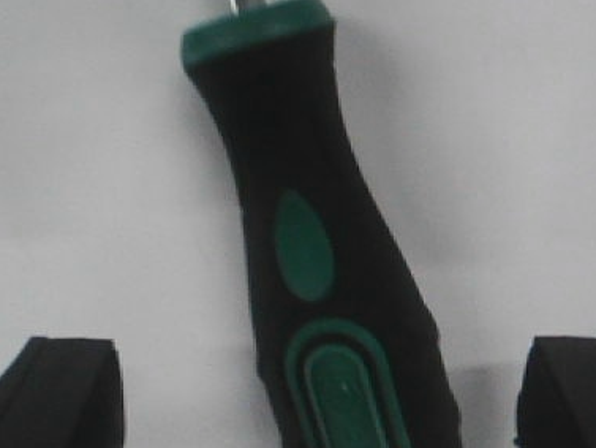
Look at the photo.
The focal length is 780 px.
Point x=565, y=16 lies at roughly 13.3 cm from the camera.
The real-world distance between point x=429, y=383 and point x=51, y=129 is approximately 7.9 cm.
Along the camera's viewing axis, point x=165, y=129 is 13.9 cm out.
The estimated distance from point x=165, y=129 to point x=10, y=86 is 2.8 cm.
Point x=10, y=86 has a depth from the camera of 13.9 cm.
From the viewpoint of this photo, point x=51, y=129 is 14.1 cm away.
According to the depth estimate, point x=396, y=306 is 12.4 cm from the camera.
